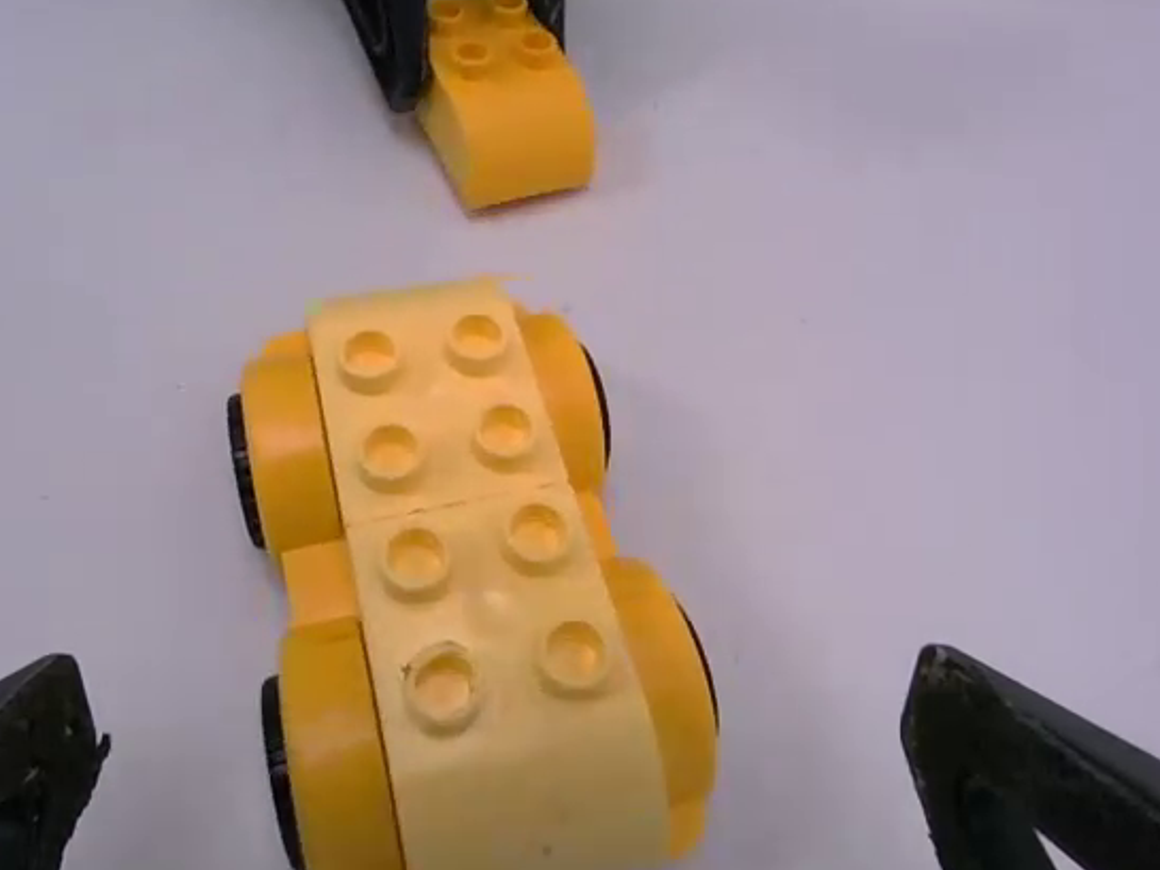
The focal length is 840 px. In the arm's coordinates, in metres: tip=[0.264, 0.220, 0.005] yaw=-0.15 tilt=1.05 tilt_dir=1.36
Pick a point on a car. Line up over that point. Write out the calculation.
Car: at (460, 596)
Spot straight below the gripper: (496, 709)
Offset right in the picture ~ -0.005 m
Offset up in the picture ~ 0.013 m
Picture right, in the arm's axes = (cos(yaw), sin(yaw)) = (cos(-0.15), sin(-0.15)) = (0.989, -0.149)
Picture up, in the arm's axes = (-sin(yaw), cos(yaw)) = (0.149, 0.989)
Move = offset right * picture right + offset up * picture up = -0.005 * (0.989, -0.149) + 0.013 * (0.149, 0.989) = (-0.003, 0.014) m
Target = tip + move = (0.264, 0.220) + (-0.003, 0.014) = (0.261, 0.234) m
Length of the move = sqrt((-0.003)**2 + 0.014**2) = 0.014 m
Lined up already (within 0.02 m)? 0.014 < 0.02, so yes
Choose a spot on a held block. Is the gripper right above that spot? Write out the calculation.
Held block: at (514, 120)
Spot straight below the gripper: (496, 709)
Offset right in the picture ~ 0.007 m
Offset up in the picture ~ 0.130 m
Picture right, in the arm's axes = (cos(yaw), sin(yaw)) = (cos(-0.15), sin(-0.15)) = (0.989, -0.149)
Picture up, in the arm's axes = (-sin(yaw), cos(yaw)) = (0.149, 0.989)
Move = offset right * picture right + offset up * picture up = 0.007 * (0.989, -0.149) + 0.130 * (0.149, 0.989) = (0.026, 0.128) m
Target = tip + move = (0.264, 0.220) + (0.026, 0.128) = (0.290, 0.348) m
Length of the move = sqrt(0.026**2 + 0.128**2) = 0.131 m
Lined up (within 0.02 m)? 0.131 >= 0.02, so no
